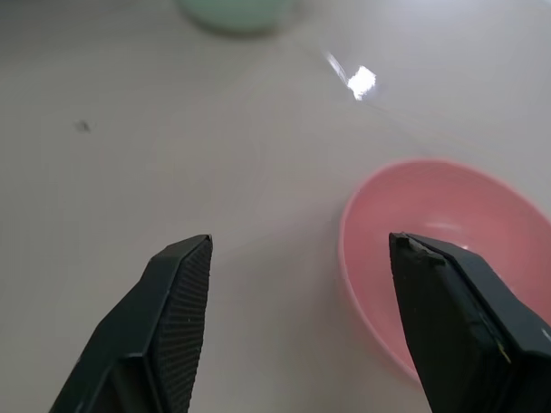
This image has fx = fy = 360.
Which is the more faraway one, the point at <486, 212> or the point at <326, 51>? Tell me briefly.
The point at <326, 51> sits farther back.
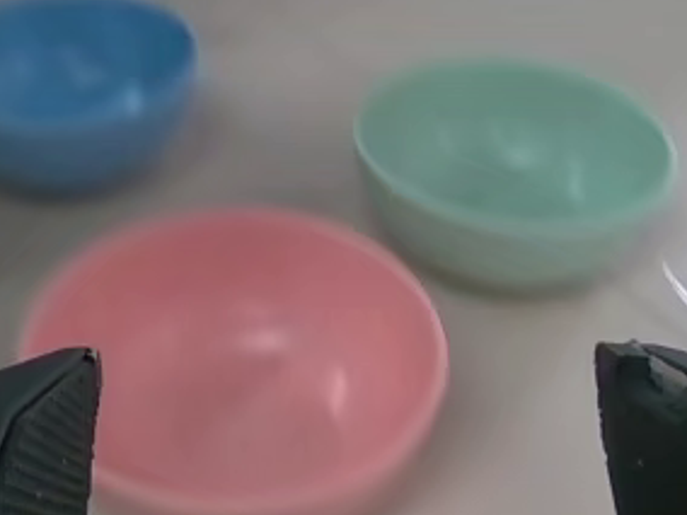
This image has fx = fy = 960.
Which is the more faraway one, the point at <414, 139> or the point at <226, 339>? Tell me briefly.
The point at <414, 139> sits farther back.
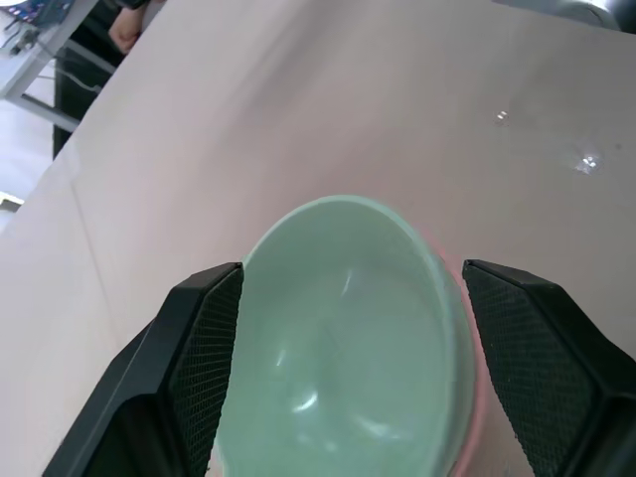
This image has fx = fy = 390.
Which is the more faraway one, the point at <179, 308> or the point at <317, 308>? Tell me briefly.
The point at <317, 308> sits farther back.
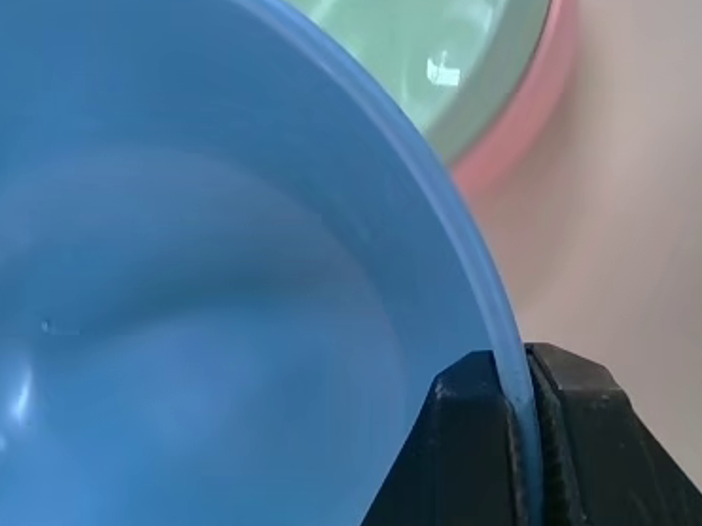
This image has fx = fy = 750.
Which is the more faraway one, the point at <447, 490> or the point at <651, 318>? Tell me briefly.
The point at <651, 318> sits farther back.
